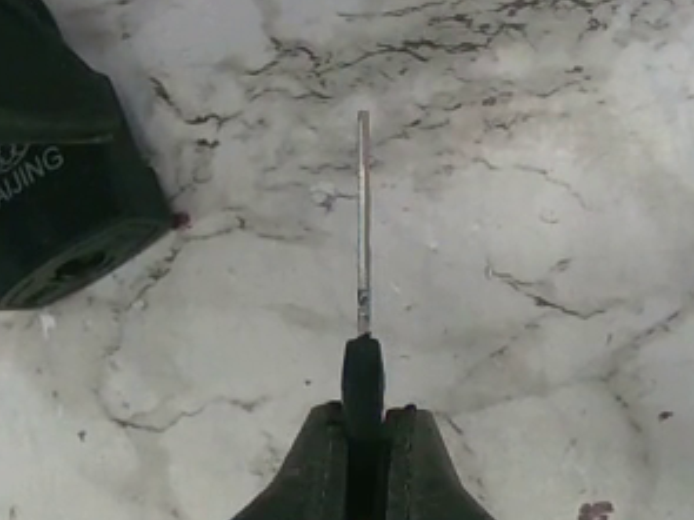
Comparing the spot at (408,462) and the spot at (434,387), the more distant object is the spot at (434,387).
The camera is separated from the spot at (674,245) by 20.3 centimeters.
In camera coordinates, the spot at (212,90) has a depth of 25.6 centimeters.
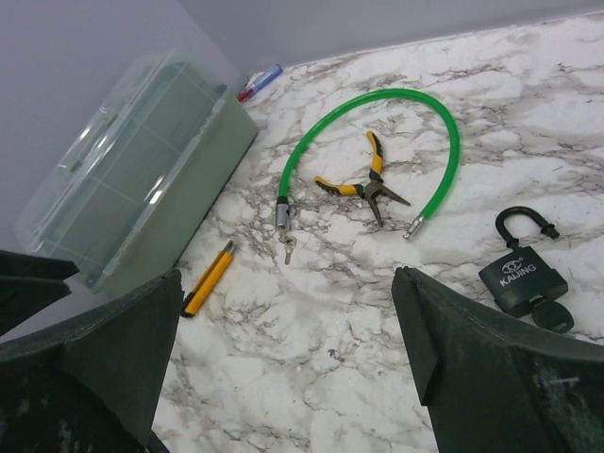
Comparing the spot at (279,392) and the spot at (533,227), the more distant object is the spot at (279,392).
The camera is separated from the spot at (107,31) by 70.5 centimeters.
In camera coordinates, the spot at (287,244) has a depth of 54.3 centimeters.
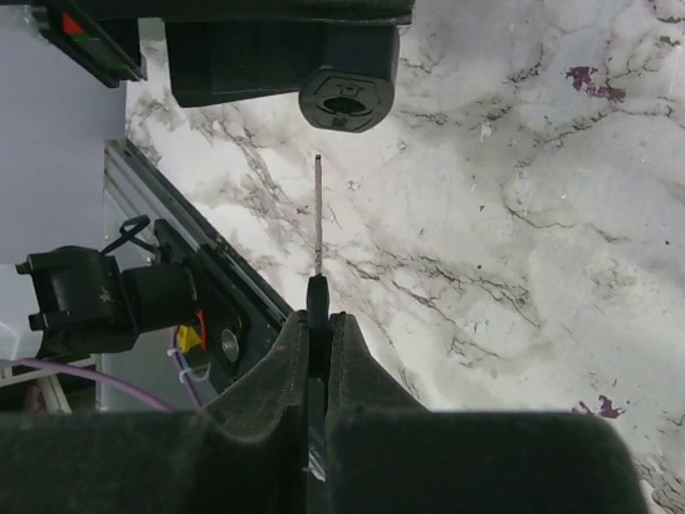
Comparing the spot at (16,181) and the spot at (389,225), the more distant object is the spot at (16,181).
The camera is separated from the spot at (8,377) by 233.2 centimeters.
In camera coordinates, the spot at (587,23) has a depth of 18.8 centimeters.
